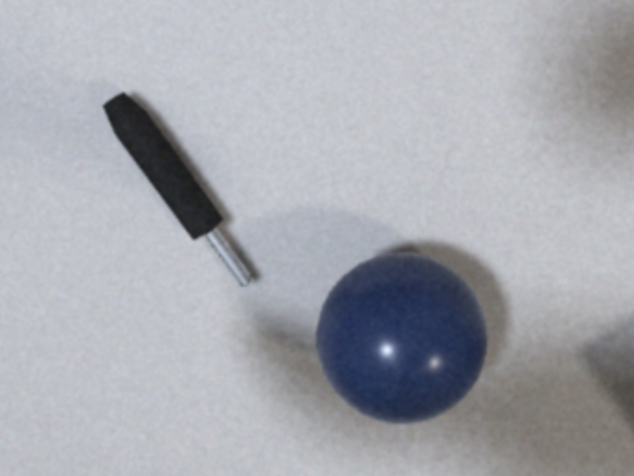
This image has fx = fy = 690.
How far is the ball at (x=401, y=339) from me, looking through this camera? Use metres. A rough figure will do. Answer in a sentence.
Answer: Seen from the camera, the ball at (x=401, y=339) lies at a depth of 0.15 m.
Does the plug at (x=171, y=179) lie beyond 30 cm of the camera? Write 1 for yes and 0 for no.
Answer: 0
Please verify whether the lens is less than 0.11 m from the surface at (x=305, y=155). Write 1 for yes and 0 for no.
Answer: 0
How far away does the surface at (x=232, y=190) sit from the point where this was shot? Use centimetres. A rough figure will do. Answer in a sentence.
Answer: From the lens, the surface at (x=232, y=190) is about 19 cm away.
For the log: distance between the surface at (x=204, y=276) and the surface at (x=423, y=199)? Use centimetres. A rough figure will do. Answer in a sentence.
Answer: Measured in 3D, the distance from the surface at (x=204, y=276) to the surface at (x=423, y=199) is 6 cm.
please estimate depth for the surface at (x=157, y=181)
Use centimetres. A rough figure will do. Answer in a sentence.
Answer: From where the picture was taken, the surface at (x=157, y=181) is about 18 cm away.
